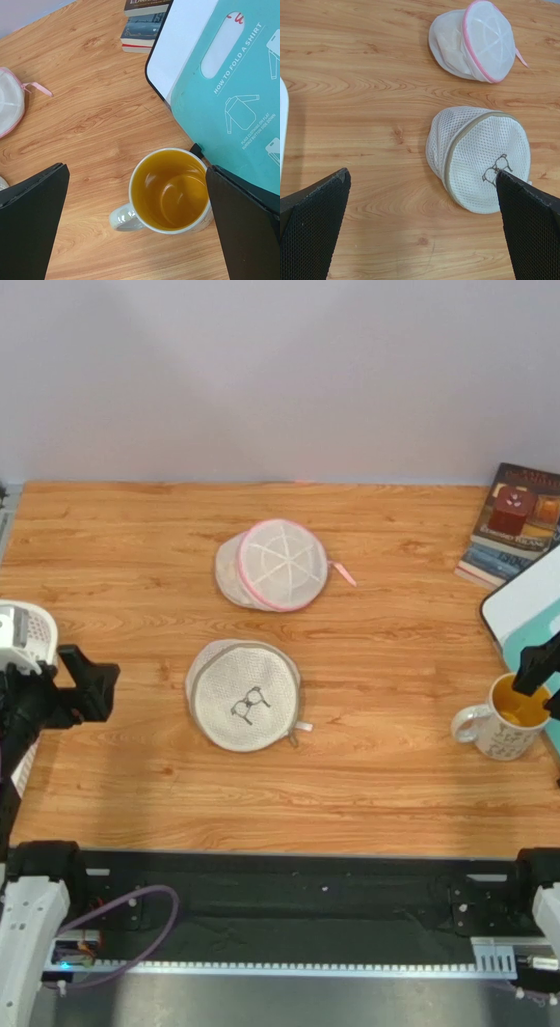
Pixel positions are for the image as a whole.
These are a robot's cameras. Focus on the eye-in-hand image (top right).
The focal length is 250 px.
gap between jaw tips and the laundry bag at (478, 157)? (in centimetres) The laundry bag at (478, 157) is 25.0cm away.
